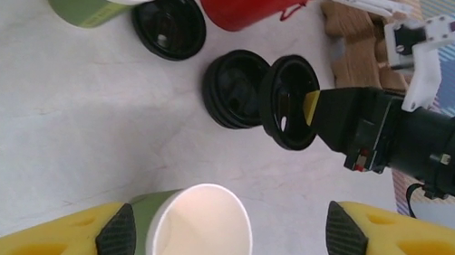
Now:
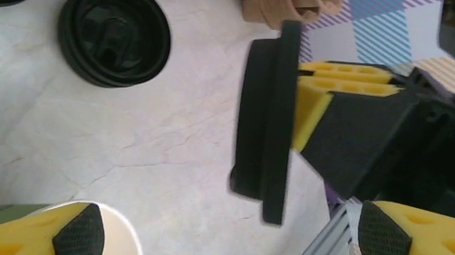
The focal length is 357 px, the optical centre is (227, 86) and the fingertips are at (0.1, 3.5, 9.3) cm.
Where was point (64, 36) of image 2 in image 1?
[208, 85]
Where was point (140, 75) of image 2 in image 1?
[254, 120]
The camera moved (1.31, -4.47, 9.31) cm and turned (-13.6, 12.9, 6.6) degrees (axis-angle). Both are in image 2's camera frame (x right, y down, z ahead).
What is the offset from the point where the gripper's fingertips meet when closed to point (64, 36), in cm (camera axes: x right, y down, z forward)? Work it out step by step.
Same point in image 1: (208, 85)
Lens distortion: small
Corrected for the turn = (208, 85) rotated by (13.6, -12.9, -6.6) degrees = (118, 4)
Disparity in x = 118 - 64 = 54 px
Pixels from centre = 118 - 227 = -109 px
Depth = (focal length · move right - pixels from centre · move ahead) / disparity = (357 · 1.31 - (-109) · 9.31) / 54 = (467.67 - (-1014.79)) / 54 = 1482.46 / 54 = 27.5 cm
Right of the camera = (x - centre x) · depth / focal length = (64 - 227) · 27.5 / 357 = -12.6 cm
Down from the camera = (y - centre y) · depth / focal length = (36 - 86) · 27.5 / 357 = -3.9 cm
From the fingertips = (right, down, depth) - fingertips = (-12.6, -3.9, 27.5) - (0.1, 3.5, 9.3) = (-12.7, -7.4, 18.2) cm
Is that point where the fingertips would close? no
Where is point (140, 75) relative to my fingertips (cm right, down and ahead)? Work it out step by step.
Same point in image 1: (254, 120)
Lens distortion: small
Corrected for the turn = (254, 120) rotated by (13.6, -12.9, -6.6) degrees = (172, 36)
Disparity in y = 36 - 75 = -39 px
Pixels from centre = 36 - 86 = -50 px
Depth = (focal length · move down - pixels from centre · move ahead) / disparity = (357 · (-4.47) - (-50) · 9.31) / (-39) = (-1595.79 - (-465.5)) / (-39) = -1130.29 / (-39) = 29.0 cm
Right of the camera = (x - centre x) · depth / focal length = (140 - 227) · 29.0 / 357 = -7.1 cm
Down from the camera = (y - centre y) · depth / focal length = (75 - 86) · 29.0 / 357 = -0.9 cm
From the fingertips = (right, down, depth) - fingertips = (-7.1, -0.9, 29.0) - (0.1, 3.5, 9.3) = (-7.2, -4.4, 19.7) cm
Is that point where the fingertips would close? no
